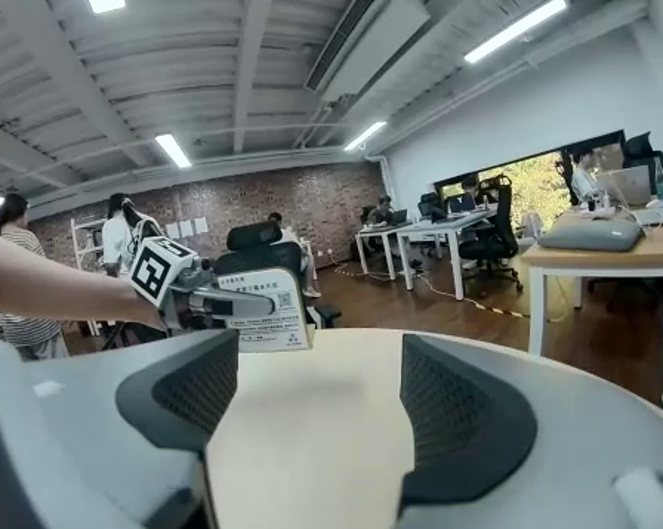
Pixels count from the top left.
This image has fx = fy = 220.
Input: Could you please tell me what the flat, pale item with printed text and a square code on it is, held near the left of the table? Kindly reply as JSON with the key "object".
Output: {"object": "printed card"}
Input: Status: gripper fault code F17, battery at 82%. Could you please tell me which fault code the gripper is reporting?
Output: Fault code F17.
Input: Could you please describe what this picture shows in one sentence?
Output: A wide-angle view of an open office with a brick wall and people at desks, seen past dark gripper jaws over a pale tabletop, while an arm on the left reaches in with another gripper holding a printed card.
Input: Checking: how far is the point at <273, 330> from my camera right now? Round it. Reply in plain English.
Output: Maybe 29 centimeters.
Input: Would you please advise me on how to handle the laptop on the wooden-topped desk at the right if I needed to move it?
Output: Close the lid gently, check for attached cables, and lift it from its base with both hands.
